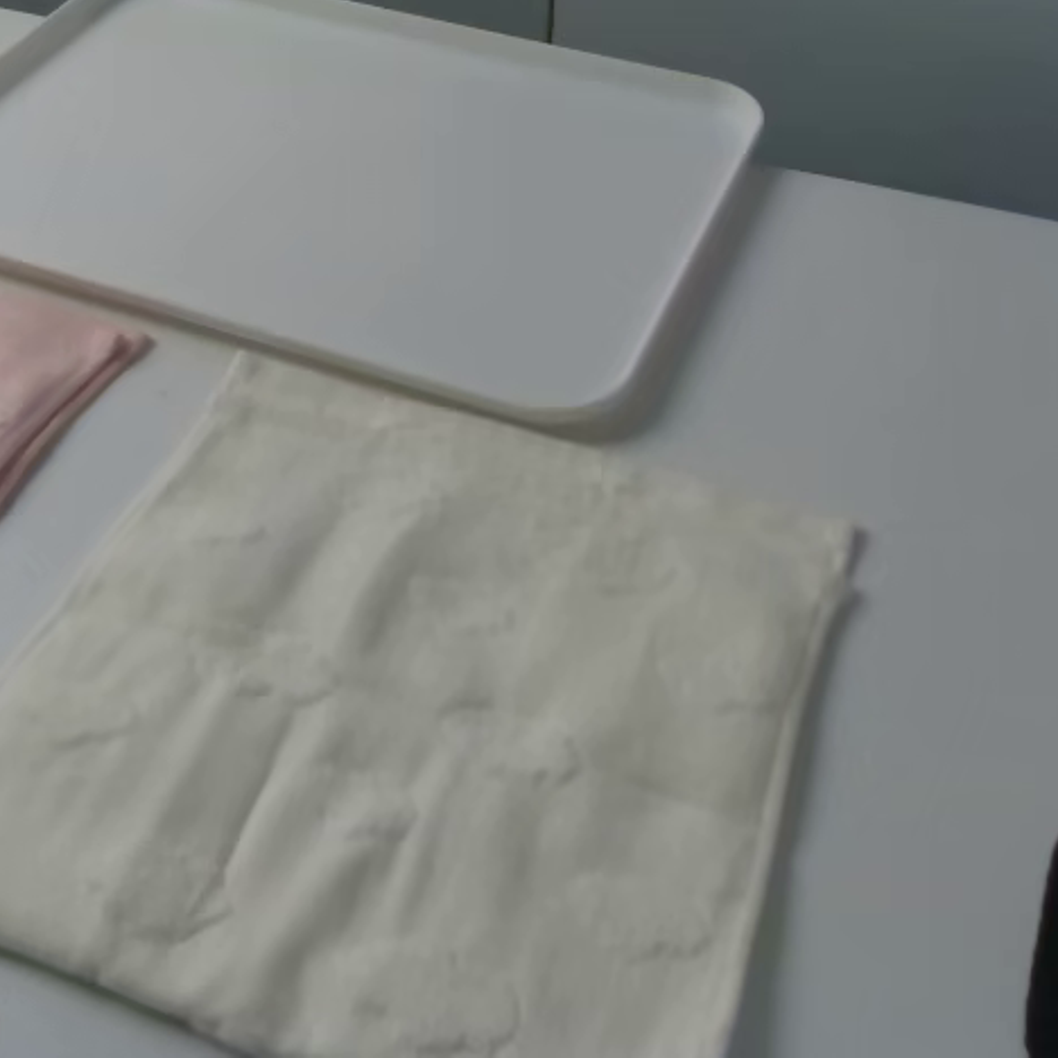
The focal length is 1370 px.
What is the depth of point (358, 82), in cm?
66.7
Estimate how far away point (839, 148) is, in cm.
71.7
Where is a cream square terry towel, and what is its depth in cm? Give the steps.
Location: (412, 717)
Endpoints: (38, 644), (769, 849)
Span in pixels = sqrt((769 - 38)^2 + (849 - 644)^2) = 759 px
Actual span ≈ 24.0 cm
Depth = focal length * actual span / span in pixels = 1370 * 24.0 / 759 = 43.3 cm
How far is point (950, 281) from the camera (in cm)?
57.6
